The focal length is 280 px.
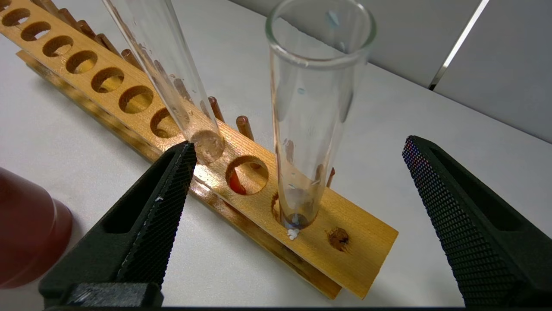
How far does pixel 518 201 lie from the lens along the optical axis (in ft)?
0.721

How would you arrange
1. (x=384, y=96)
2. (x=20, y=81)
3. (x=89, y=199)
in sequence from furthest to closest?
1. (x=20, y=81)
2. (x=384, y=96)
3. (x=89, y=199)

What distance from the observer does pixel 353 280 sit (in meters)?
0.119

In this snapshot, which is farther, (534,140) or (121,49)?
(121,49)

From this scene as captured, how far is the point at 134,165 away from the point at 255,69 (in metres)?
0.155

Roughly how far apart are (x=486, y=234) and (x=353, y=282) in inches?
2.32

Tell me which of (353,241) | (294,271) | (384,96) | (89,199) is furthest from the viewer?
(384,96)

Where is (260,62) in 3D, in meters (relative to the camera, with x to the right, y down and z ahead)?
(-0.020, -0.105, 0.306)

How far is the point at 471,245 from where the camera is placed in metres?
0.081

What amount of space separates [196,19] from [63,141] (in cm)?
20.6

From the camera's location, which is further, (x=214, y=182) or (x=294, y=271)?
(x=294, y=271)

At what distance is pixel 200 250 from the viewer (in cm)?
21.3

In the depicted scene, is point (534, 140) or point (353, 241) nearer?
point (353, 241)

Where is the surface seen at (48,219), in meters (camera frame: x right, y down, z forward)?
(-0.163, 0.043, 0.198)

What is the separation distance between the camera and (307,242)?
0.128 metres

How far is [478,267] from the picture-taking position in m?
0.078

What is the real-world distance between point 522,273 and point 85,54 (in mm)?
257

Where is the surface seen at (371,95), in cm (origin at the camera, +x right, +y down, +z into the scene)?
(9.3, -6.3, 27.7)

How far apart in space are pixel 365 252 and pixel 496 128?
0.216m

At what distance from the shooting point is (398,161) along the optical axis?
24.1 centimetres

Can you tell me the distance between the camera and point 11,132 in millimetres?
275

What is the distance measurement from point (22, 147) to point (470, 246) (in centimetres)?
35.4

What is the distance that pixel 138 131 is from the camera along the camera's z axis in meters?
0.162
